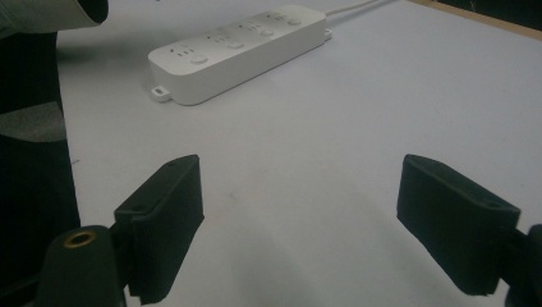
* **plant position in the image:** Not in view
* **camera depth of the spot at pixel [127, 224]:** 6.4 centimeters
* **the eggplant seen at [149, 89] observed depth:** Not in view
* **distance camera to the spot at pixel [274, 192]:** 18.2 centimeters
